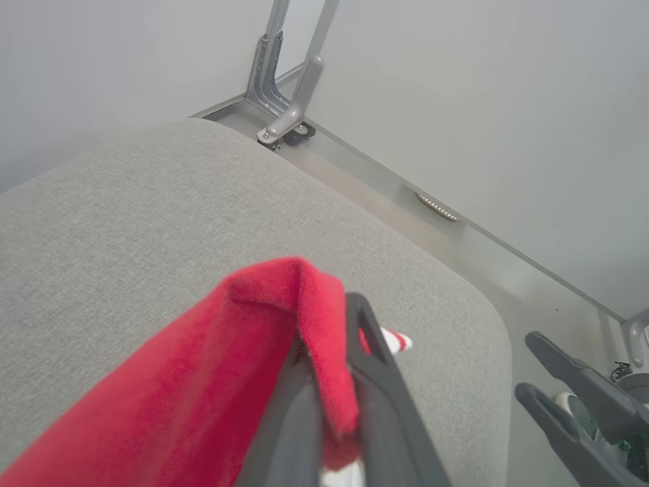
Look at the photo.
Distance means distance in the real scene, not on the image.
Now find how far the point at column 43, row 225 is from the point at column 390, row 36. ~79.1 centimeters
How far is the point at column 292, row 202 to the point at column 336, row 206? ~6.1 centimeters
I'd like the distance from the camera to the point at column 292, row 202. ~45.5 centimeters
Give an estimate of the distance between the point at column 371, row 70 and the point at column 379, row 246. ~61.0 centimeters
If I'm looking through this camera, how far away is the point at column 454, row 159? ~91.7 centimeters
Depth check: which is nearer the camera, the point at column 379, row 246 or the point at column 390, row 36? the point at column 379, row 246
